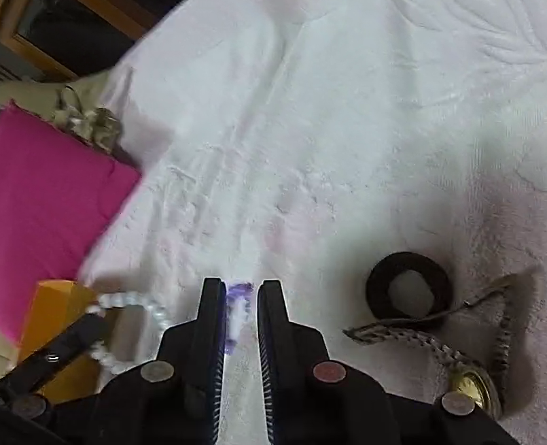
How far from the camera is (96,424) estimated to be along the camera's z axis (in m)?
0.06

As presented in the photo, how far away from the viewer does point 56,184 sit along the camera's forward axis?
606 mm

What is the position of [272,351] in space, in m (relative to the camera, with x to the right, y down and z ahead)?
(0.000, 0.029, 0.091)

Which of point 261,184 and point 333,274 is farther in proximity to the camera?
point 261,184

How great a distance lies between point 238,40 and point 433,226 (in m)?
0.40

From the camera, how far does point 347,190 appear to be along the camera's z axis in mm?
266

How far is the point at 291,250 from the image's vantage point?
0.917 ft

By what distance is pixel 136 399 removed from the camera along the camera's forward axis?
71 mm

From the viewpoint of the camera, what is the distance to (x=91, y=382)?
0.38 m

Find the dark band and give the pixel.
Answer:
(408, 287)

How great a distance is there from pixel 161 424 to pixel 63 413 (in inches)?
0.78

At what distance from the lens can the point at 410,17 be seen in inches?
12.08

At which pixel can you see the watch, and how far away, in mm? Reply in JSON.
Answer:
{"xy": [476, 385], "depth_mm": 146}

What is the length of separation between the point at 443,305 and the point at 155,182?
1.513 feet

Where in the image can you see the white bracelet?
(131, 314)

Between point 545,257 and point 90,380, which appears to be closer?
point 545,257

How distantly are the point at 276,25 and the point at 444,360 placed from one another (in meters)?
0.42

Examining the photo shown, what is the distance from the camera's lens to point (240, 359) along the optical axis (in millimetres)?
272

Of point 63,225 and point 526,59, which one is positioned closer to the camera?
point 526,59

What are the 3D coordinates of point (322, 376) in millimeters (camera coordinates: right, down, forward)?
(10, 31, 79)
